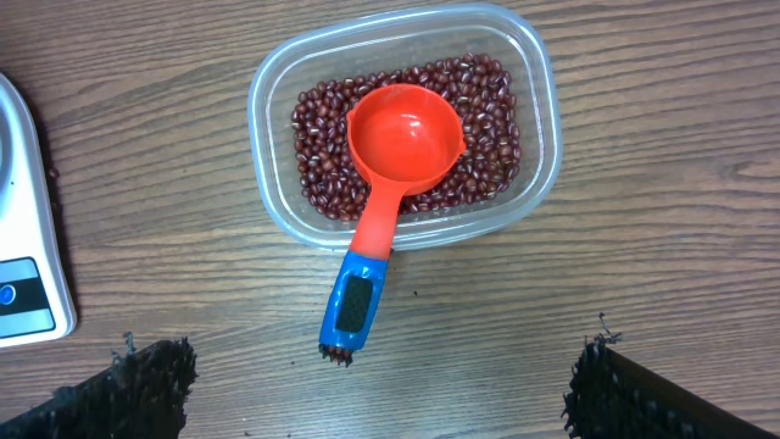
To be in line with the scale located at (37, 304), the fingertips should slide two hundred fifty millimetres to the left.
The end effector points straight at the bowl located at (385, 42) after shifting two millimetres to the left and sixty-nine millimetres up.
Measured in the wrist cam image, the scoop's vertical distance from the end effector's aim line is eighteen millimetres up.
